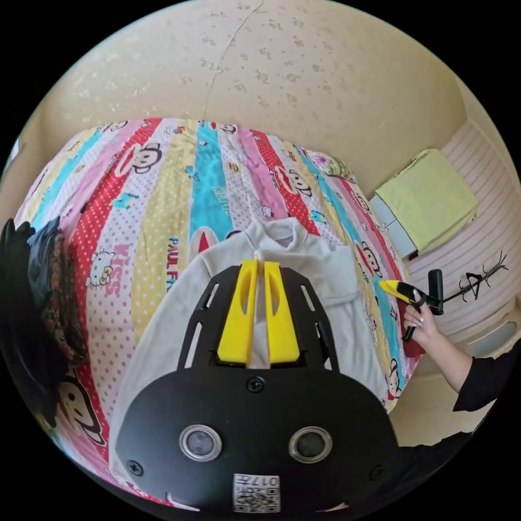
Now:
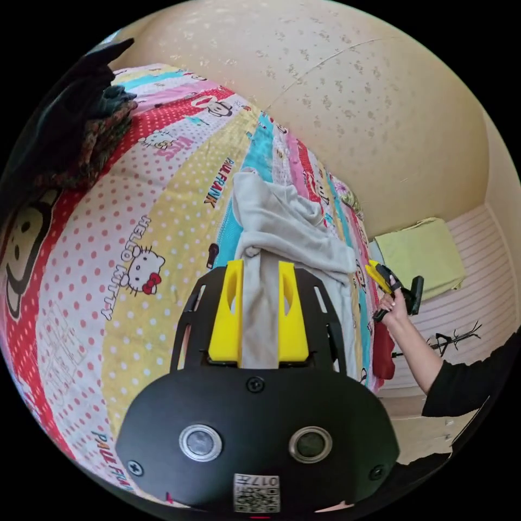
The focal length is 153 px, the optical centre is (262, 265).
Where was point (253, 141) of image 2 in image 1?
[196, 177]
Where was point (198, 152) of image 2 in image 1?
[137, 257]
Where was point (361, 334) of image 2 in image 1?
[384, 328]
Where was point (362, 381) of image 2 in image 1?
[392, 372]
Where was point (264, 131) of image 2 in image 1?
[206, 149]
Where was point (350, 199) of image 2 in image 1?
[334, 169]
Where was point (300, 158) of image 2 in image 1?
[262, 152]
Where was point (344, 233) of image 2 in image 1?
[340, 217]
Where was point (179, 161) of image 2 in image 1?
[126, 287]
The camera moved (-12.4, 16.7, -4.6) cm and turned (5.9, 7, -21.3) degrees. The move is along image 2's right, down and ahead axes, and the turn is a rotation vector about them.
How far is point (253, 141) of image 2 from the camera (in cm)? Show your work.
Same point in image 1: (196, 177)
Lens distortion: too large to triangulate
Estimated depth ≈ 47.9 cm
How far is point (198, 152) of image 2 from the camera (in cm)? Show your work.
Same point in image 1: (137, 257)
Lens distortion: too large to triangulate
Estimated depth ≈ 27.6 cm
